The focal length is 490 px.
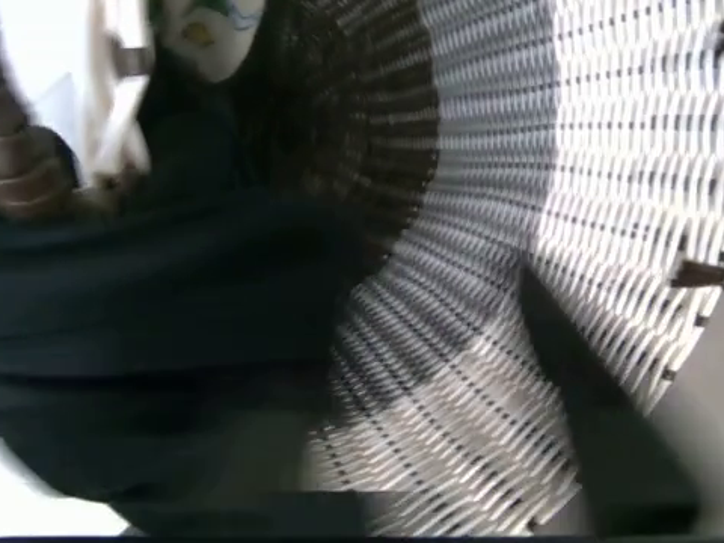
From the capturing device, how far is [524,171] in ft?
1.324

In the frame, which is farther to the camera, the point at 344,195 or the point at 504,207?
the point at 344,195

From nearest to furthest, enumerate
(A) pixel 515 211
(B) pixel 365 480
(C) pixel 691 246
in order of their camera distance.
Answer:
(C) pixel 691 246
(B) pixel 365 480
(A) pixel 515 211

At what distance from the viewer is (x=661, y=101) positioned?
29.8 centimetres

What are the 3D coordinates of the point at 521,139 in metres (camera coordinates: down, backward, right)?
(-0.110, -0.405, 0.133)

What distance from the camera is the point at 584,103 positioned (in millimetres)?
345

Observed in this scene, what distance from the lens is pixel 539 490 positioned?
0.932ft

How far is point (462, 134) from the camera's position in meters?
0.468

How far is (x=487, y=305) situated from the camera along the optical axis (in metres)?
0.402

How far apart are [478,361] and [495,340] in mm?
22

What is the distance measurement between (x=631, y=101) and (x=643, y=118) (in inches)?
0.57

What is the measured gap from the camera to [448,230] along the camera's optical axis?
0.471 metres

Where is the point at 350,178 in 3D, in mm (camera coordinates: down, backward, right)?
(-112, -601, -14)

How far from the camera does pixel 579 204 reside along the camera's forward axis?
0.356 metres

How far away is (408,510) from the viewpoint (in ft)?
1.015

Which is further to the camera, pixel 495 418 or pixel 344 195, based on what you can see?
pixel 344 195

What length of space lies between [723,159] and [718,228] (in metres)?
0.040

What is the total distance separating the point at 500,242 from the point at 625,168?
11.9cm

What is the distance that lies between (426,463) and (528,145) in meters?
0.261

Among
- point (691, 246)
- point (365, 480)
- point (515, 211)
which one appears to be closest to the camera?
point (691, 246)

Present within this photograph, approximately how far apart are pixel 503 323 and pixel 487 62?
22.3 centimetres

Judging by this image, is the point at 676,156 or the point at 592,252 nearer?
the point at 676,156

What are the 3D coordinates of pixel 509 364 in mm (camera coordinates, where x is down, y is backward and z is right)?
(70, -362, 110)
